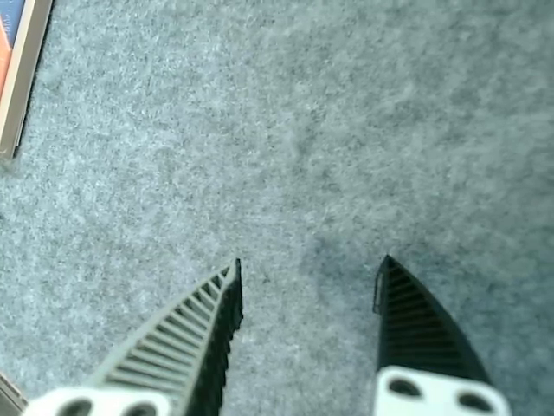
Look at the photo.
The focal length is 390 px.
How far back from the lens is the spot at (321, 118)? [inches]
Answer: approximately 5.8 inches
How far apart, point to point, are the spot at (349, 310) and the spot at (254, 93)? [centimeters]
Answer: approximately 9.3 centimeters
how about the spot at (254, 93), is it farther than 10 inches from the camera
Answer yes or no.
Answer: no
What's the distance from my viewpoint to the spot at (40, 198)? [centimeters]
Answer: approximately 21.9 centimeters
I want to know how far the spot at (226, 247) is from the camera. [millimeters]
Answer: approximately 163 millimeters
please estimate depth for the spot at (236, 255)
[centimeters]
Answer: approximately 16.0 centimeters
